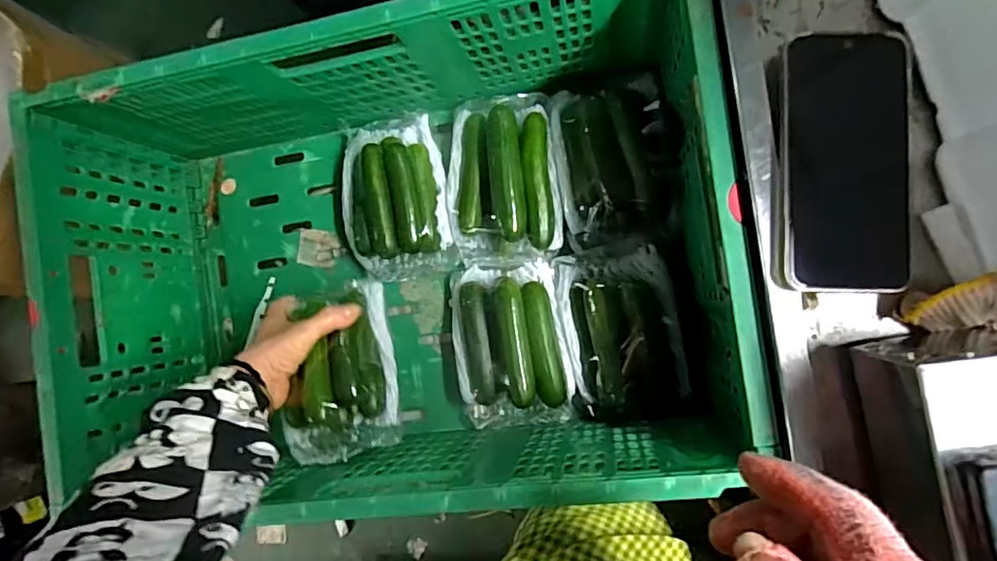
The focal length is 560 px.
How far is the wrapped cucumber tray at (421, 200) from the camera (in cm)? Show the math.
Opposite edges: (379, 123), (404, 278)
True size ≈ 17.4 cm
Apparent size = √((404 - 379)² + (278 - 123)²) = 157 px
Distance from the camera = focal length · true size / apparent size = 560 · 17.4 / 157 = 62.1 cm
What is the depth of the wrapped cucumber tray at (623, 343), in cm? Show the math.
Opposite edges: (608, 257), (637, 420)
True size ≈ 16.7 cm
Apparent size = √((637 - 608)² + (420 - 257)²) = 166 px
Distance from the camera = focal length · true size / apparent size = 560 · 16.7 / 166 = 56.3 cm
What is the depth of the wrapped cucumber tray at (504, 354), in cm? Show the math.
Opposite edges: (500, 269), (521, 424)
True size ≈ 16.5 cm
Apparent size = √((521 - 500)² + (424 - 269)²) = 156 px
Distance from the camera = focal length · true size / apparent size = 560 · 16.5 / 156 = 59.2 cm
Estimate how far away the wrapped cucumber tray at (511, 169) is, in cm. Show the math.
Opposite edges: (490, 99), (514, 267)
True size ≈ 17.9 cm
Apparent size = √((514 - 490)² + (267 - 99)²) = 170 px
Distance from the camera = focal length · true size / apparent size = 560 · 17.9 / 170 = 59.0 cm
